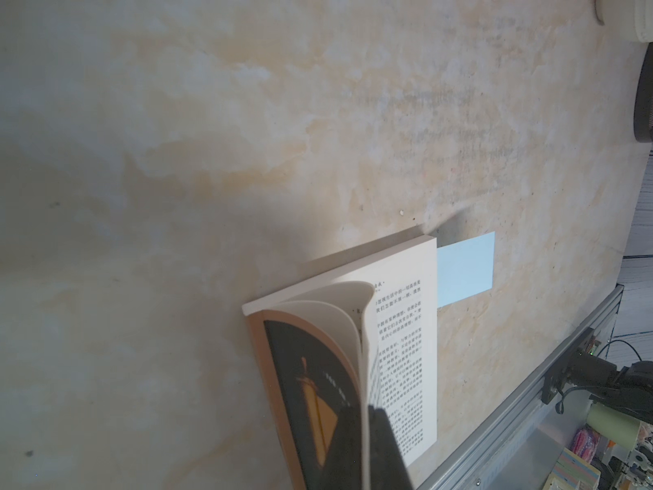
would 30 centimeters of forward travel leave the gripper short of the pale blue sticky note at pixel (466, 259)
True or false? False.
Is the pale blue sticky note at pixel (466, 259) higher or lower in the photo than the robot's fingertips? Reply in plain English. In the photo, the pale blue sticky note at pixel (466, 259) appears higher than the robot's fingertips.
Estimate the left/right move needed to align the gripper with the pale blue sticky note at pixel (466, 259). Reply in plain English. To line the gripper up with the pale blue sticky note at pixel (466, 259), it needs to move 10.8 centimeters right.
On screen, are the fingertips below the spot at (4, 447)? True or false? False.
